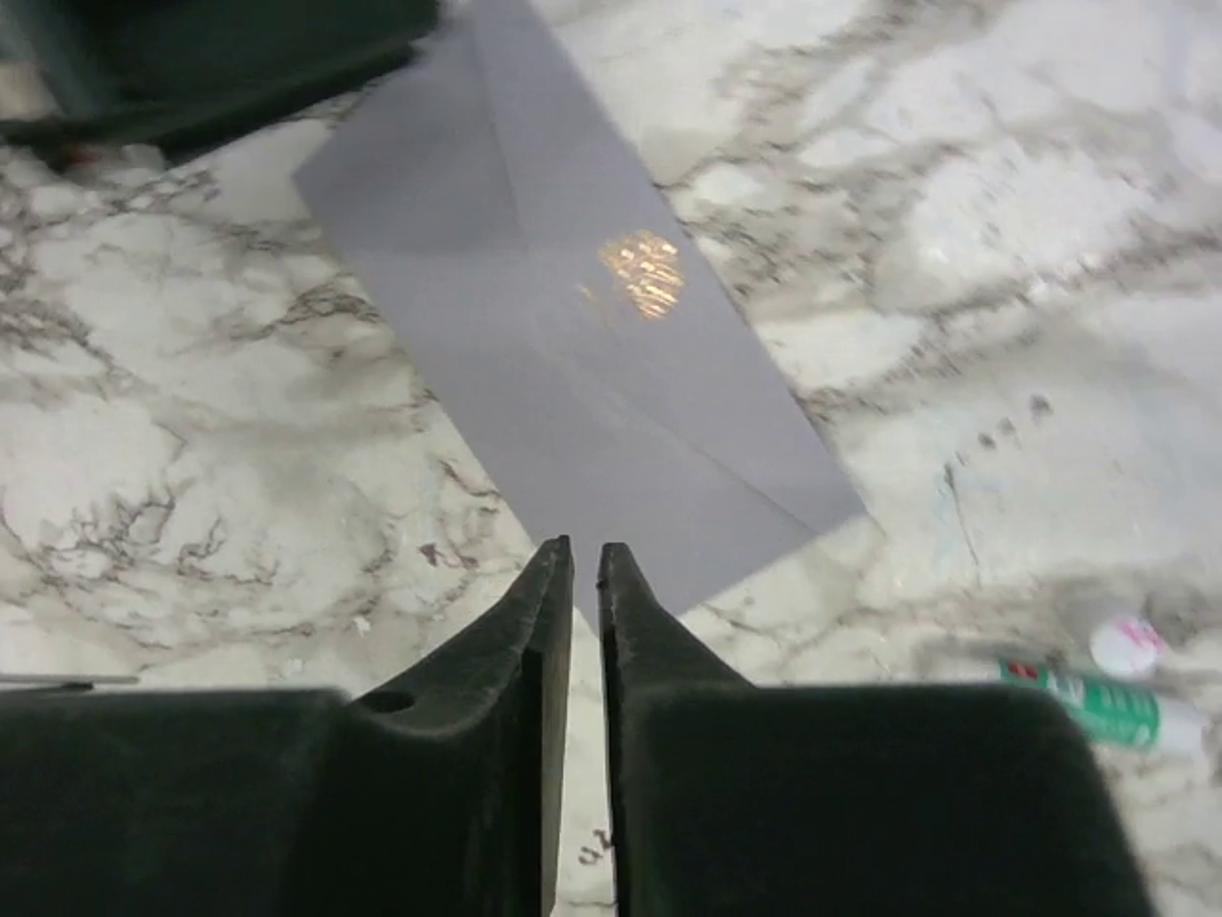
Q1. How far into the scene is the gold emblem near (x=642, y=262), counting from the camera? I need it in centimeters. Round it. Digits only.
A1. 26

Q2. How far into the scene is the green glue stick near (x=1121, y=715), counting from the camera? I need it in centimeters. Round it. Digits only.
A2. 23

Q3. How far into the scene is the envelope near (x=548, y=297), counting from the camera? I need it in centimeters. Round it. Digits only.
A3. 27

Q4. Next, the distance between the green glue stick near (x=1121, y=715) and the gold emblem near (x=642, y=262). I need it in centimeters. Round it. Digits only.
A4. 21

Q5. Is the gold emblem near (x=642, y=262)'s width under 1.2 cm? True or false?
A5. false

